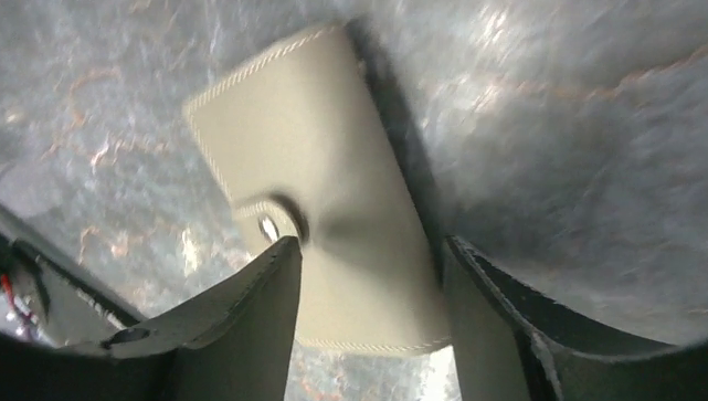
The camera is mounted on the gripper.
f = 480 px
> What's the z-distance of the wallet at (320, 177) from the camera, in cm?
14.5 cm
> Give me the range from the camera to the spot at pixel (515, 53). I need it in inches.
4.6 in
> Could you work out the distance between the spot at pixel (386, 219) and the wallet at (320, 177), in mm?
23 mm
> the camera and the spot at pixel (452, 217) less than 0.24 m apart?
Yes
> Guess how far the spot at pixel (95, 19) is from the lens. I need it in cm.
23.5 cm
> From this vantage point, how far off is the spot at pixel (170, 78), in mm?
214 mm
